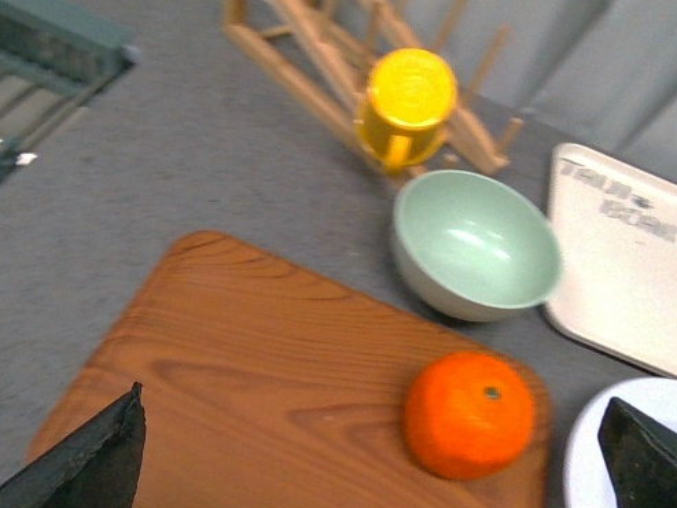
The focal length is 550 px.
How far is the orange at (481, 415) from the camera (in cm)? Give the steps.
Actual span ≈ 7.9 cm
Edge pixels: (403, 415), (537, 415)
Apparent span = 537 - 403 = 134 px
Depth = focal length × actual span / apparent span = 550 × 7.9 / 134 = 32.4 cm
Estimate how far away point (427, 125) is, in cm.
42.5
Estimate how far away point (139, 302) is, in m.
0.374
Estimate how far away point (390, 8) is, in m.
0.563
